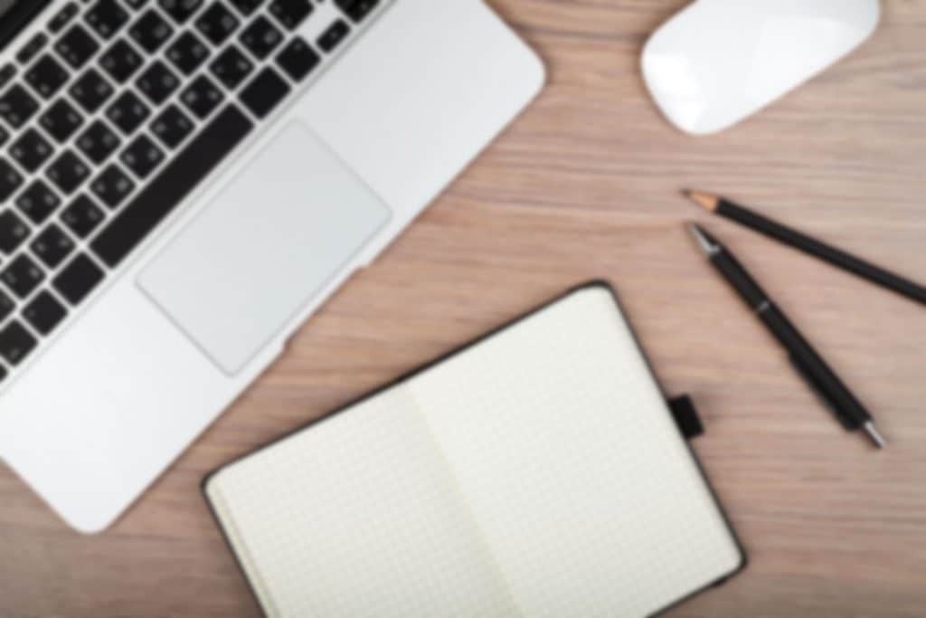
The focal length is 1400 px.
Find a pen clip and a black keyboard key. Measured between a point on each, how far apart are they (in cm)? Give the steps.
Pen clip: at (820, 392), depth ≈ 65.0 cm
Black keyboard key: at (172, 185), depth ≈ 63.1 cm
Gap across the image ≈ 31.2 cm
Depth gap = 65.0 − 63.1 = 1.9 cm
Straight-line distance = √(gap across the image² + depth gap²) = √(31.2² + 1.9²) = 31.3 cm
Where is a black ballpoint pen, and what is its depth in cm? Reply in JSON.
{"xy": [791, 339], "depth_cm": 64.7}
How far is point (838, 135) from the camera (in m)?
0.656
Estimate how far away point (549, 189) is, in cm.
65.9
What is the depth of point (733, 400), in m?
0.658
